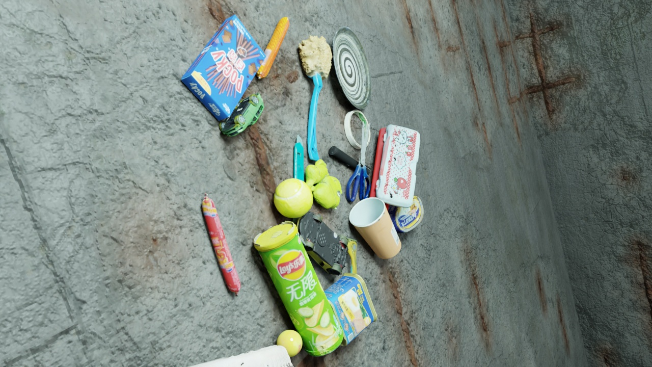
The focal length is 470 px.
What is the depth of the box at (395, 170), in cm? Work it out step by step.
Opposite edges: (403, 126), (392, 205)
Actual span parallel to the image plane ≈ 17.6 cm
Span in pixels = √((403 - 392)² + (205 - 126)²) = 80 px
Depth = focal length · actual span / span in pixels = 470 · 17.6 / 80 = 103.4 cm
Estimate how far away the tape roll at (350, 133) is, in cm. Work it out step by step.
Opposite edges: (357, 110), (357, 149)
Actual span parallel to the image plane ≈ 8.6 cm
Span in pixels = 149 - 110 = 39 px
Depth = focal length · actual span / span in pixels = 470 · 8.6 / 39 = 103.6 cm
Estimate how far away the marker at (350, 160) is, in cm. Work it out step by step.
Opposite edges: (329, 149), (370, 175)
Actual span parallel to the image plane ≈ 10.1 cm
Span in pixels = √((370 - 329)² + (175 - 149)²) = 49 px
Depth = focal length · actual span / span in pixels = 470 · 10.1 / 49 = 96.9 cm
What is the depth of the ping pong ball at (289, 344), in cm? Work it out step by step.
Opposite edges: (281, 332), (300, 350)
Actual span parallel to the image plane ≈ 4.1 cm
Span in pixels = √((300 - 281)² + (350 - 332)²) = 26 px
Depth = focal length · actual span / span in pixels = 470 · 4.1 / 26 = 74.1 cm
